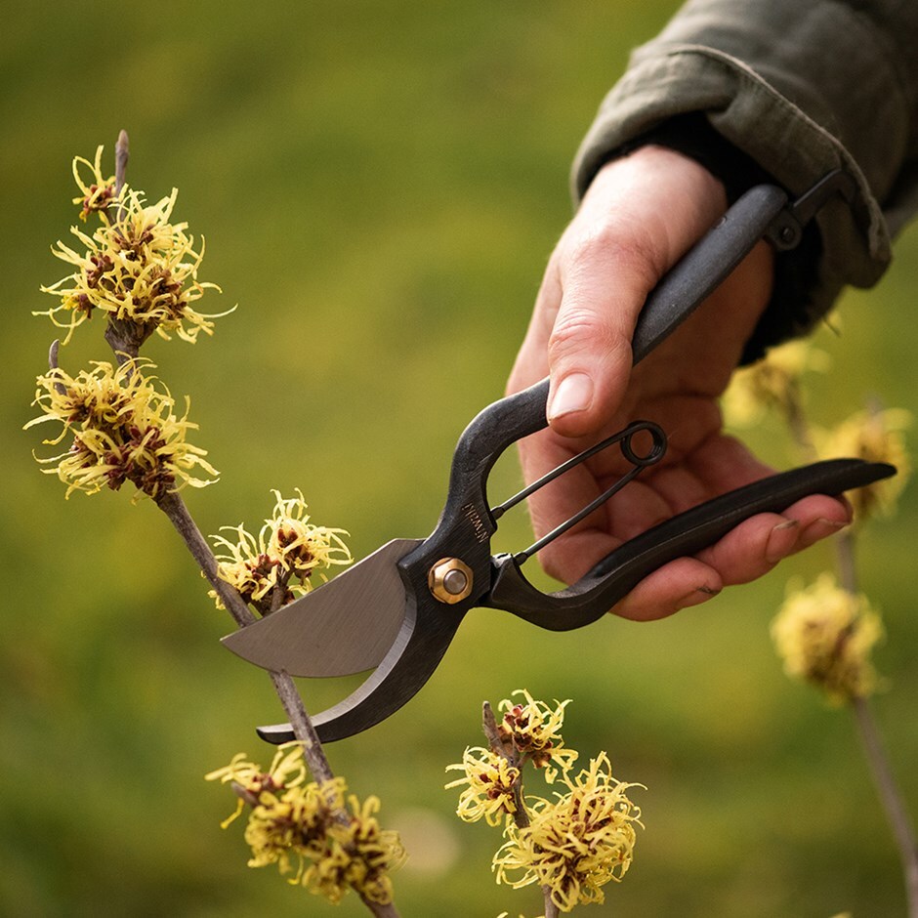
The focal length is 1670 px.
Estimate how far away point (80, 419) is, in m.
0.339
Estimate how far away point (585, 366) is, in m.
0.395
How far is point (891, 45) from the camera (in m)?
0.498
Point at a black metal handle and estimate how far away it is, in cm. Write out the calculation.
Position in the image: (671, 544)
Edges: (489, 605), (888, 465)
Span in pixels = sqrt((888 - 489)**2 + (605 - 465)**2) = 423 px
Real span ~ 10.8 cm
Distance from the camera = focal length * real span / span in pixels = 1670 * 10.8 / 423 = 42.6 cm
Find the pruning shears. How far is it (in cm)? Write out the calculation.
Position in the image: (457, 552)
Edges: (262, 732), (853, 190)
Span in pixels = sqrt((853 - 262)**2 + (732 - 190)**2) = 802 px
Real span ~ 18.9 cm
Distance from the camera = focal length * real span / span in pixels = 1670 * 18.9 / 802 = 39.4 cm
